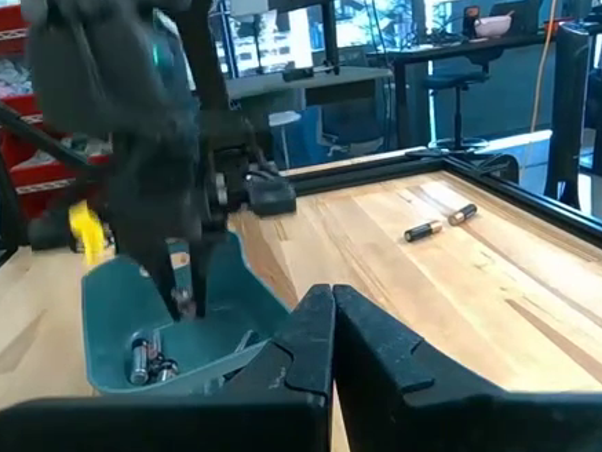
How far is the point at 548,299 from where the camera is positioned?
1.307ft

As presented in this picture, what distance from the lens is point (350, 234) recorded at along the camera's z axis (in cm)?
58.7

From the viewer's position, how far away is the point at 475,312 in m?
0.397

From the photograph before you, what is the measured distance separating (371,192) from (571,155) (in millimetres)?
1983

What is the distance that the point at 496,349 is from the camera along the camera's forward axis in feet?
1.143

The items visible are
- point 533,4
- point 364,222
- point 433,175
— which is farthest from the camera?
point 533,4

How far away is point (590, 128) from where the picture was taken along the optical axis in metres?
3.305

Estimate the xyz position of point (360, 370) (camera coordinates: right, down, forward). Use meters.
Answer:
(0.010, 0.025, 0.078)

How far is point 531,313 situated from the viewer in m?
0.385

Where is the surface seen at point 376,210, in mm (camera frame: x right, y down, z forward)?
(111, -23, 660)

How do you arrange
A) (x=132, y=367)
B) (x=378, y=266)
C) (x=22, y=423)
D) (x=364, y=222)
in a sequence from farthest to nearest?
(x=364, y=222)
(x=378, y=266)
(x=132, y=367)
(x=22, y=423)

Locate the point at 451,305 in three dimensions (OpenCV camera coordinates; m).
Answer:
(0.137, 0.072, 0.411)

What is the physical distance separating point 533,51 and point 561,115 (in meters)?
1.544

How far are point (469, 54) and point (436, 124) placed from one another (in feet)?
3.553

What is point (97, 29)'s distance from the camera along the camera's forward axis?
0.664ft

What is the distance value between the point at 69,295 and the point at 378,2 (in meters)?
3.415

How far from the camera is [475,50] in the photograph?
249.2 cm

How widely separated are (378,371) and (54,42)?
0.208 metres

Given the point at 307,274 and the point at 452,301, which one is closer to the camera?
the point at 452,301

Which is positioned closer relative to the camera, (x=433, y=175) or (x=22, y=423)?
(x=22, y=423)

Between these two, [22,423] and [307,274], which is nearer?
[22,423]

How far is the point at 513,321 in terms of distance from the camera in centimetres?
37.6

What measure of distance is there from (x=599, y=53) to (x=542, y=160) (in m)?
0.795
